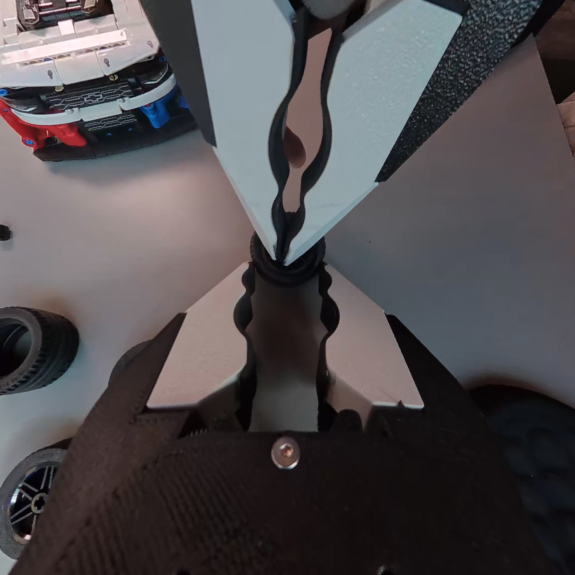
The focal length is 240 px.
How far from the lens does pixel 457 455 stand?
0.05 meters

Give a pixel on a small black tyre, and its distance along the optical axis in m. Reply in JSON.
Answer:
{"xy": [280, 280], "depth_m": 0.136}

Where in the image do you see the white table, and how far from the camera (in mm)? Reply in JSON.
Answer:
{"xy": [130, 236], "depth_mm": 160}

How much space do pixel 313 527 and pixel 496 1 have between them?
0.359 feet

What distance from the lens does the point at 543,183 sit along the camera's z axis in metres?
0.18

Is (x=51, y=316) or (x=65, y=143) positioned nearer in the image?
(x=51, y=316)

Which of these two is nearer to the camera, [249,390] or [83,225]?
[249,390]

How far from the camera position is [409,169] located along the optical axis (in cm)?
18.0

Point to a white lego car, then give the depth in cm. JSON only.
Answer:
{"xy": [78, 78], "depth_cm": 14.4}

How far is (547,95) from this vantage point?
20.2 cm

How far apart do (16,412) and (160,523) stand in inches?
6.09

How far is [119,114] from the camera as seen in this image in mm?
161

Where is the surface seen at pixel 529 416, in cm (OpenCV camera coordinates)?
(11.9, 6.4, 11.9)

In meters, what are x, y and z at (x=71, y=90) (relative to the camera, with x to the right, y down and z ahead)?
(-0.132, -0.120, 0.147)

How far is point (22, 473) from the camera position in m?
0.11

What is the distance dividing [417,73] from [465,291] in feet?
0.44

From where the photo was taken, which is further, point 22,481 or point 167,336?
point 22,481

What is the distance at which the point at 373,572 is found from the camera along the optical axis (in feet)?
0.12

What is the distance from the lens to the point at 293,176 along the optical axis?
176 millimetres

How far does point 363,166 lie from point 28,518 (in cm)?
20.1
